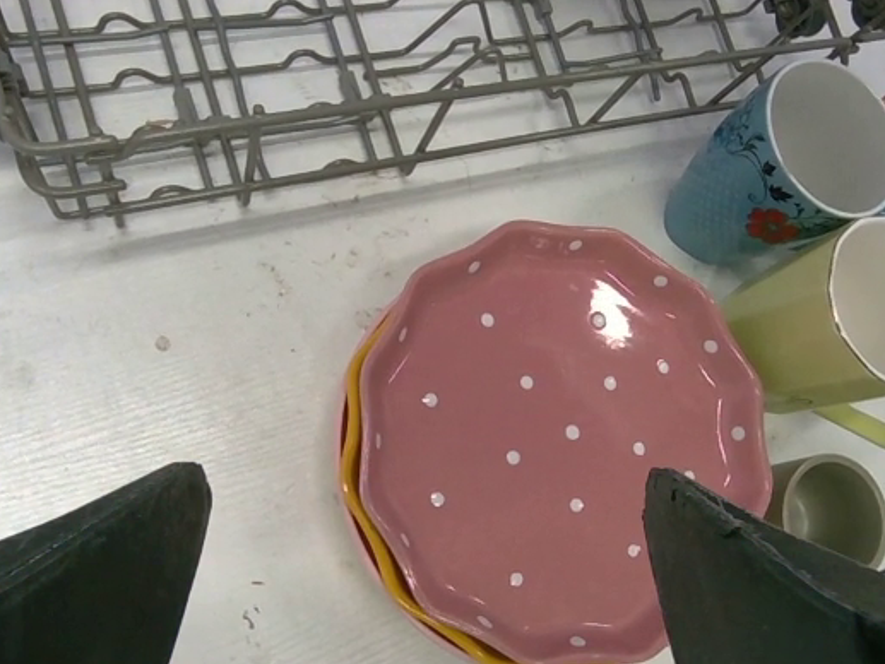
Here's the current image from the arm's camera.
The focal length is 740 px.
Q1. In terms of the image's left and right, which way does the blue mug at (778, 171) go to reach the dish rack at (173, 91)?
A1. left

Q2. Would the fingertips overshoot the level of the dish rack at (173, 91) were the gripper moved 12 cm forward along its axis? Answer yes or no.
A2. no

Q3. The yellow mug at (884, 319) is fixed in place; which horizontal direction should the dish rack at (173, 91) be shifted to reach it?
A3. right

Q4. Toward the blue mug at (778, 171), does the yellow mug at (884, 319) need to move up or down in the image?
A4. up

